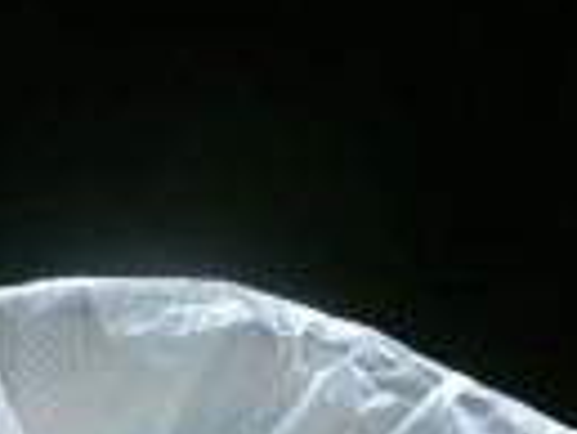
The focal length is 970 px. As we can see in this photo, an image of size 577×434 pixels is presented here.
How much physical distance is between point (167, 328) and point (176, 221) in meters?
1.18

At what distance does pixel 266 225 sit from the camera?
139.8 cm

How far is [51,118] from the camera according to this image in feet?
4.84

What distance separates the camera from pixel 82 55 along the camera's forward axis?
1.43 meters

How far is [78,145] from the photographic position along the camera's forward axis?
147.3cm

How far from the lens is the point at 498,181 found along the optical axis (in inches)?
49.79

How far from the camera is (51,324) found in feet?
0.89

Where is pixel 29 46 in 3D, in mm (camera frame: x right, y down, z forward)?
(-391, -253, 1458)

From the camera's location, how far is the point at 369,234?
1.34 meters

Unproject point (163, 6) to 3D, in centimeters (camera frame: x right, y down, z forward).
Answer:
(-17.6, -28.8, 136.4)

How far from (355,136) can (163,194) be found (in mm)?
311

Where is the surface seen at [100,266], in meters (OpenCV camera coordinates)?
(-0.299, 0.079, 1.518)

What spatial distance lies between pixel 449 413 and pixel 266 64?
1102mm

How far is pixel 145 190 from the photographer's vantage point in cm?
145.2

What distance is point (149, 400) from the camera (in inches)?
11.18

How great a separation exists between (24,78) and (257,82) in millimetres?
380

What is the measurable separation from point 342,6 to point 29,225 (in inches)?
24.57
